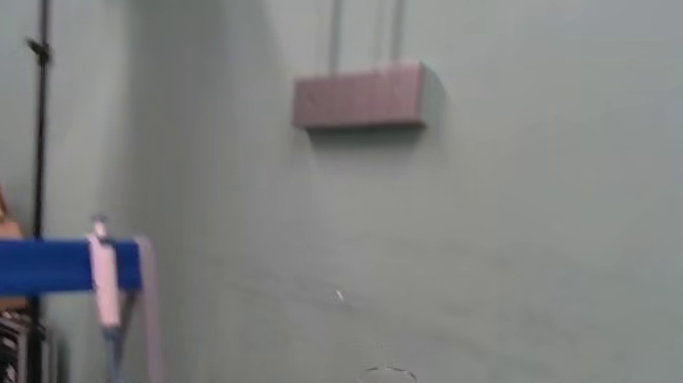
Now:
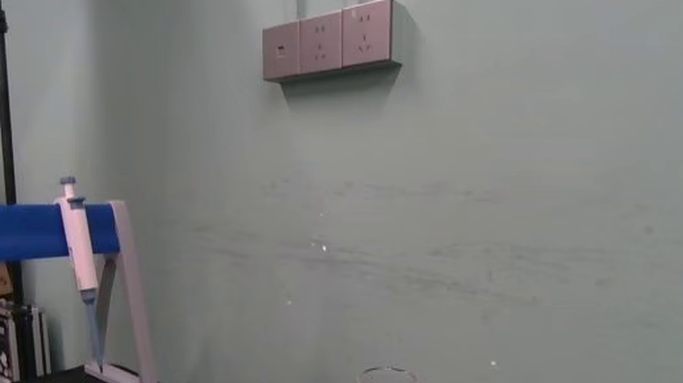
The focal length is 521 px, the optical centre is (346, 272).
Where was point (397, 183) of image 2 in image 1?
[416, 238]
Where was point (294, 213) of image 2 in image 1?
[312, 258]
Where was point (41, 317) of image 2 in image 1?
[52, 336]
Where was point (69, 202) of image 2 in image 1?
[99, 240]
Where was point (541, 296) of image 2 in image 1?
[552, 363]
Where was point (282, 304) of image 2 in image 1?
[294, 345]
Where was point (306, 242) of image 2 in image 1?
[322, 287]
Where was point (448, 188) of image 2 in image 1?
[466, 248]
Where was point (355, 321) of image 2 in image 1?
[365, 369]
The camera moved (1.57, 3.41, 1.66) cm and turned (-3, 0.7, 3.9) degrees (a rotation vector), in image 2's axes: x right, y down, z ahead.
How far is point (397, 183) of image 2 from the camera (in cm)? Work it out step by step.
Match in image 1: (416, 238)
Lens distortion: small
Without the rotation = (416, 238) rotated by (3, -0.7, -3.9) degrees = (406, 206)
Parallax in y = 206 - 183 = 23 px
Pixels from centre = 206 - 272 = -66 px
Depth = (focal length · move down - pixels from centre · move ahead) / parallax = (521 · 3.41 - (-66) · 1.66) / 23 = (1776.61 - (-109.56)) / 23 = 1886.17 / 23 = 82.0 cm
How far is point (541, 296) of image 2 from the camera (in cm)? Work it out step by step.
Match in image 1: (552, 363)
Lens distortion: small
Without the rotation = (552, 363) rotated by (3, -0.7, -3.9) degrees = (548, 321)
Parallax in y = 321 - 296 = 25 px
Pixels from centre = 321 - 272 = 49 px
Depth = (focal length · move down - pixels from centre · move ahead) / parallax = (521 · 3.41 - 49 · 1.66) / 25 = (1776.61 - 81.34) / 25 = 1695.27 / 25 = 67.8 cm
